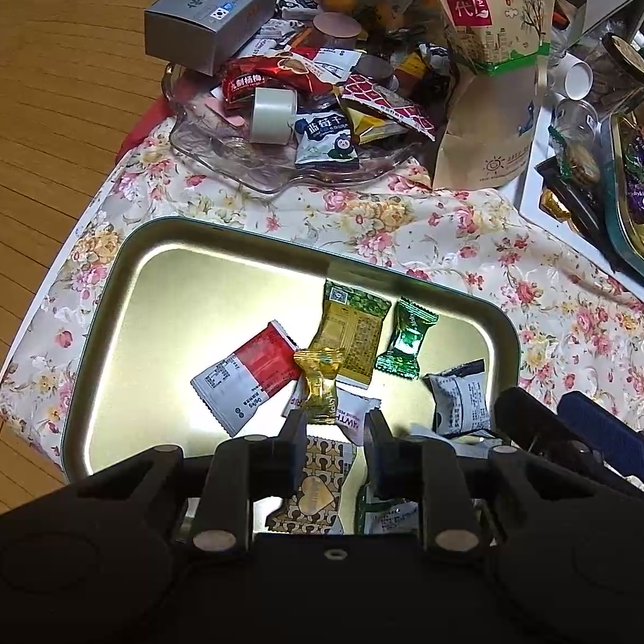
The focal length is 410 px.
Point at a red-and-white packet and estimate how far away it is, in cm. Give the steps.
Position in the image: (251, 375)
Edge pixels: (208, 410), (295, 346)
Size in pixels = sqrt((295 - 208)^2 + (410 - 346)^2) = 108 px
Actual size: about 7.5 cm
Distance from the camera = focal length * actual size / size in pixels = 410 * 7.5 / 108 = 28.5 cm
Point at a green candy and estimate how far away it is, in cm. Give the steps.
Position in the image: (404, 344)
Edge pixels: (395, 375), (418, 305)
Size in pixels = sqrt((418 - 395)^2 + (375 - 305)^2) = 74 px
Actual size: about 5.7 cm
Distance from the camera = focal length * actual size / size in pixels = 410 * 5.7 / 74 = 31.6 cm
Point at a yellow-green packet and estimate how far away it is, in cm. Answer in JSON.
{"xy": [349, 334], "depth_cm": 29.4}
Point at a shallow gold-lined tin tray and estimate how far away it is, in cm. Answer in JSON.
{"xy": [157, 272], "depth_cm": 28.4}
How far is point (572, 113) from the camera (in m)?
0.374
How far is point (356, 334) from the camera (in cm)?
29.6
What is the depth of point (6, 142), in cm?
59.3
